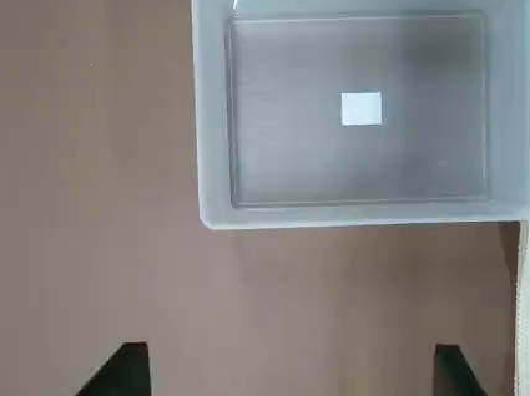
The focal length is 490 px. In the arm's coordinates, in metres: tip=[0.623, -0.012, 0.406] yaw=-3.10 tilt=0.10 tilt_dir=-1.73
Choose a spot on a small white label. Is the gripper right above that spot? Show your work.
Small white label: pixel (361, 110)
Going straight down, the gripper lands at: (312, 228)
Gap right in the picture ≈ 0.057 m
Gap up in the picture ≈ 0.137 m
Picture right, in the arm's axes = (cos(yaw), sin(yaw)) = (cos(-3.10), sin(-3.10)) = (-0.999, -0.042)
Picture up, in the arm's axes = (-sin(yaw), cos(yaw)) = (0.042, -0.999)
Move = gap right × picture right + gap up × picture up = 0.057 × (-0.999, -0.042) + 0.137 × (0.042, -0.999) = (-0.051, -0.139) m
Goal = tip + move = (0.623, -0.012) + (-0.051, -0.139) = (0.572, -0.151) m
Length of the move = √((-0.051)² + (-0.139)²) = 0.148 m
Lined up (within 0.02 m)? 0.148 ≥ 0.02, so no
